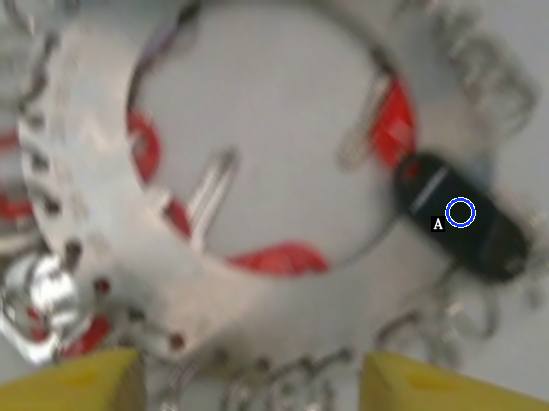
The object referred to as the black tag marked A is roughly 0.05 m long.
